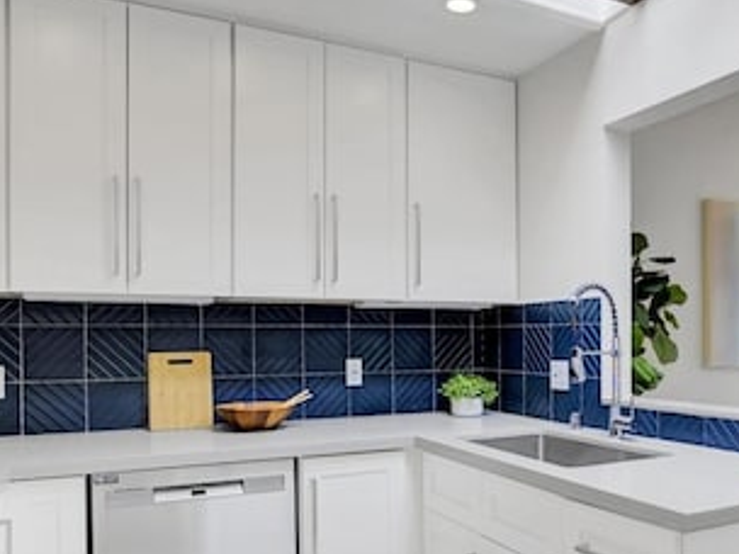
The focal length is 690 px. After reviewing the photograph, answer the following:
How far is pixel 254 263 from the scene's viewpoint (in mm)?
2619

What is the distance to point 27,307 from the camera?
268 centimetres

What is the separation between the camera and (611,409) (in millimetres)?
2320

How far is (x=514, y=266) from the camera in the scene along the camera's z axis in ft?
9.88

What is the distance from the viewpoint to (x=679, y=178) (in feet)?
12.7

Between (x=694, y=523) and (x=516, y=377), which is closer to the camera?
(x=694, y=523)

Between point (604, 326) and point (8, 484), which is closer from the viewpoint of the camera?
point (8, 484)

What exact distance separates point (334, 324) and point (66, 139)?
1201 mm

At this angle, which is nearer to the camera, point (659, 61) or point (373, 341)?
point (659, 61)

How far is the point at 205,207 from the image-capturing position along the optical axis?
258cm

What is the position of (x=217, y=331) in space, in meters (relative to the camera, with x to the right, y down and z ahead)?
(-0.59, 0.23, 2.88)

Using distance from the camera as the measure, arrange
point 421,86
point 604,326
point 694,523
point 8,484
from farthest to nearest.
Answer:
point 421,86 → point 604,326 → point 8,484 → point 694,523

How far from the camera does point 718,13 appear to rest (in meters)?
2.05

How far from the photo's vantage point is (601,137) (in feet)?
8.45

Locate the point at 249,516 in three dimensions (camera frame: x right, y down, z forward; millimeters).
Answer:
(-378, 778, 2236)

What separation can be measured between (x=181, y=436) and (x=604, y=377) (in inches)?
61.1

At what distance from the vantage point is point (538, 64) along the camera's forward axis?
2.94m

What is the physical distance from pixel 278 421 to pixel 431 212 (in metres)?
1.04

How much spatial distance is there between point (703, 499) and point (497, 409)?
179 cm

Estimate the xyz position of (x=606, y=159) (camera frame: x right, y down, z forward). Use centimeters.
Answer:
(90, -44, 256)

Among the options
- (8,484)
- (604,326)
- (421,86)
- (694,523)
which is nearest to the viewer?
(694,523)

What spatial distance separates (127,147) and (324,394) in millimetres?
1220

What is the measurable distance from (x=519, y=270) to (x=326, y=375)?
0.95 m
